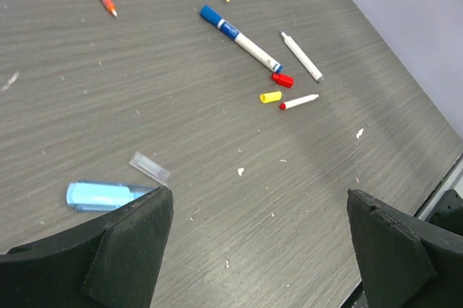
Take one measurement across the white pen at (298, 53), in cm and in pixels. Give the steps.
Real size ~ 10.8 cm
Endpoints: (280, 31), (321, 80)
Apparent size = sqrt((321 - 280)**2 + (80 - 31)**2) = 64 px
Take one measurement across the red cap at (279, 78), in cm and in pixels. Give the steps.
Real size ~ 3.5 cm
Endpoints: (271, 76), (293, 83)
Apparent size = sqrt((293 - 271)**2 + (83 - 76)**2) = 23 px
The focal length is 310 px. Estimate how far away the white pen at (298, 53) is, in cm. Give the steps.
Distance = focal length * real size / apparent size = 310 * 10.8 / 64 = 52.3 cm
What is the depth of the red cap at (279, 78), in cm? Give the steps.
Distance = focal length * real size / apparent size = 310 * 3.5 / 23 = 47.2 cm
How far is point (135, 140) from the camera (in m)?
0.316
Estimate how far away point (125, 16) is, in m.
0.378
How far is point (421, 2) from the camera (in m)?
0.625
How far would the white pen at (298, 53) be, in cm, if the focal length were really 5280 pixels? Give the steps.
Distance = focal length * real size / apparent size = 5280 * 10.8 / 64 = 891.0 cm
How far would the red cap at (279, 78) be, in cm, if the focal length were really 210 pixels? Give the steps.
Distance = focal length * real size / apparent size = 210 * 3.5 / 23 = 32.0 cm
